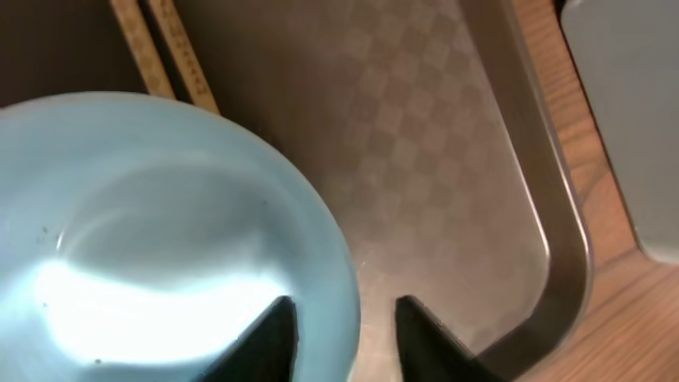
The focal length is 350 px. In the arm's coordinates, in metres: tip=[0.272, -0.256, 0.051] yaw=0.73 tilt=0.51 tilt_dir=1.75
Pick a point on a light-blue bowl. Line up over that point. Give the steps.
Light-blue bowl: at (168, 227)
Where the gripper would land: (338, 313)
Gap right in the picture: about -0.051 m
Gap up in the picture: about 0.020 m
Picture right, in the arm's axes = (cos(yaw), sin(yaw)) = (cos(0.73), sin(0.73)) = (0.745, 0.667)
Picture up, in the arm's axes = (-sin(yaw), cos(yaw)) = (-0.667, 0.745)
Move = gap right * picture right + gap up * picture up = -0.051 * (0.745, 0.667) + 0.020 * (-0.667, 0.745) = (-0.051, -0.019) m
Goal = tip + move = (0.272, -0.256) + (-0.051, -0.019) = (0.221, -0.275) m
Distance to move = sqrt((-0.051)^2 + (-0.019)^2) = 0.054 m
Already lined up (within 0.02 m)? 0.054 >= 0.02, so no
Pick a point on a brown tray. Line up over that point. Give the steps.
Brown tray: at (414, 133)
Where the gripper would land: (338, 313)
Gap right in the picture: about 0.052 m
Gap up in the picture: about 0.060 m
Picture right, in the arm's axes = (cos(yaw), sin(yaw)) = (cos(0.73), sin(0.73)) = (0.745, 0.667)
Picture up, in the arm's axes = (-sin(yaw), cos(yaw)) = (-0.667, 0.745)
Move = gap right * picture right + gap up * picture up = 0.052 * (0.745, 0.667) + 0.060 * (-0.667, 0.745) = (-0.001, 0.079) m
Goal = tip + move = (0.272, -0.256) + (-0.001, 0.079) = (0.271, -0.177) m
Distance to move = sqrt((-0.001)^2 + 0.079^2) = 0.079 m
Already lined up (within 0.02 m)? 0.079 >= 0.02, so no
